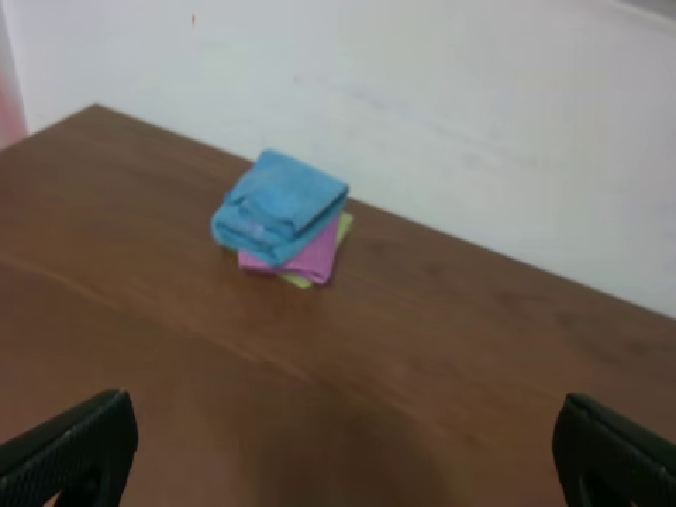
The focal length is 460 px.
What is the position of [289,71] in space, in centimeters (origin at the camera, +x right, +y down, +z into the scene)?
(-7.3, -27.5, 68.9)

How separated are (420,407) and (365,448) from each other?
0.081 metres

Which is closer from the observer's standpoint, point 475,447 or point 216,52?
point 475,447

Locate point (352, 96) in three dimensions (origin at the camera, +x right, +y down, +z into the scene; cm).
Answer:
(2.2, -23.5, 68.3)

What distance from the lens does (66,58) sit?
773mm

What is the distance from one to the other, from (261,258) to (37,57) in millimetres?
608

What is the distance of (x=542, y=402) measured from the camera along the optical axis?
0.520m

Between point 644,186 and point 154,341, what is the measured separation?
0.664 meters

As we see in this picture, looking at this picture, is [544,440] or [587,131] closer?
[544,440]

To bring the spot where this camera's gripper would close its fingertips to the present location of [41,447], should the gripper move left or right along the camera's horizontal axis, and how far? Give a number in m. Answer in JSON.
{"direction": "left", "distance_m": 0.044}

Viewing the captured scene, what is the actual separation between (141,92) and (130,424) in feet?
2.611

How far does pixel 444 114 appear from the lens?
25.99 inches

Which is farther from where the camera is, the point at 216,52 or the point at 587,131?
the point at 216,52

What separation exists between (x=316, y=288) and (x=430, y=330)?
150mm

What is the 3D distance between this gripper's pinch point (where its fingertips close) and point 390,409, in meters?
0.397

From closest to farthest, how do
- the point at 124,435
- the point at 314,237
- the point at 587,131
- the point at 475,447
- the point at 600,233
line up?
the point at 124,435, the point at 475,447, the point at 314,237, the point at 587,131, the point at 600,233

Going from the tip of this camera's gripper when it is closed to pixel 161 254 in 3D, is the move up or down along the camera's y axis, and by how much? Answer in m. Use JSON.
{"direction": "up", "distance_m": 0.033}

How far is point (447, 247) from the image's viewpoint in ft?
2.310

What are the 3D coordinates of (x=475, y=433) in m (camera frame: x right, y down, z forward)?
(0.142, 0.186, 0.469)

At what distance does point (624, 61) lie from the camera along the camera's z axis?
0.559m

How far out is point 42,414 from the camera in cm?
38.3

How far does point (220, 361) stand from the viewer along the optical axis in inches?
18.22

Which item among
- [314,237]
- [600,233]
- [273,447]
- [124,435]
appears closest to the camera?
[124,435]

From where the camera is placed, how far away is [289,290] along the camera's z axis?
557 mm

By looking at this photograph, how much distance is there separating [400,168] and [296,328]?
0.336 meters

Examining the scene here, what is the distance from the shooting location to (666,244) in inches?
26.31

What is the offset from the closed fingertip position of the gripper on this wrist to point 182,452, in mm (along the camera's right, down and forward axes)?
(-132, 135, 292)
